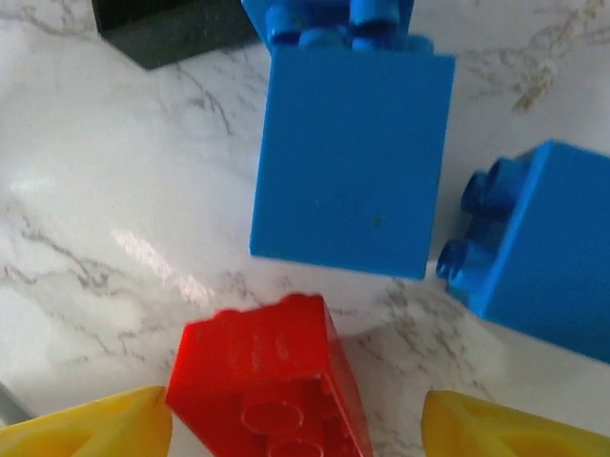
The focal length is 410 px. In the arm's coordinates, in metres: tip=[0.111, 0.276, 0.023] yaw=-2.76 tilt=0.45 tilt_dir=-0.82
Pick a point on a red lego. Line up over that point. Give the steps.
Red lego: pixel (264, 388)
Where the gripper would land: (297, 410)
Gap right in the image ≈ -0.002 m
Gap up in the image ≈ 0.011 m
Image right, in the arm's axes = (cos(yaw), sin(yaw)) = (cos(-2.76), sin(-2.76)) = (-0.928, -0.372)
Image up, in the arm's axes = (-sin(yaw), cos(yaw)) = (0.372, -0.928)
Move = gap right · image right + gap up · image up = -0.002 · (-0.928, -0.372) + 0.011 · (0.372, -0.928) = (0.006, -0.009) m
New position = tip + move = (0.111, 0.276) + (0.006, -0.009) = (0.117, 0.267) m
Length of the move = √(0.006² + (-0.009)²) = 0.011 m
Lined up to begin with (within 0.02 m)? 0.011 < 0.02, so yes
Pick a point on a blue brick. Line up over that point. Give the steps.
Blue brick: pixel (355, 118)
Where the gripper would land: (297, 410)
Gap right in the image ≈ 0.014 m
Gap up in the image ≈ 0.059 m
Image right, in the arm's axes = (cos(yaw), sin(yaw)) = (cos(-2.76), sin(-2.76)) = (-0.928, -0.372)
Image up, in the arm's axes = (-sin(yaw), cos(yaw)) = (0.372, -0.928)
Move = gap right · image right + gap up · image up = 0.014 · (-0.928, -0.372) + 0.059 · (0.372, -0.928) = (0.009, -0.060) m
New position = tip + move = (0.111, 0.276) + (0.009, -0.060) = (0.120, 0.216) m
Length of the move = √(0.009² + (-0.060)²) = 0.061 m
Lined up to begin with (within 0.02 m)? 0.061 ≥ 0.02, so no
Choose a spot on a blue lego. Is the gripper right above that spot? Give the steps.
Blue lego: pixel (538, 265)
Where the gripper would land: (297, 410)
Gap right in the image ≈ 0.044 m
Gap up in the image ≈ 0.034 m
Image right, in the arm's axes = (cos(yaw), sin(yaw)) = (cos(-2.76), sin(-2.76)) = (-0.928, -0.372)
Image up, in the arm's axes = (-sin(yaw), cos(yaw)) = (0.372, -0.928)
Move = gap right · image right + gap up · image up = 0.044 · (-0.928, -0.372) + 0.034 · (0.372, -0.928) = (-0.028, -0.048) m
New position = tip + move = (0.111, 0.276) + (-0.028, -0.048) = (0.083, 0.228) m
Length of the move = √((-0.028)² + (-0.048)²) = 0.056 m
Lined up (within 0.02 m)? 0.056 ≥ 0.02, so no
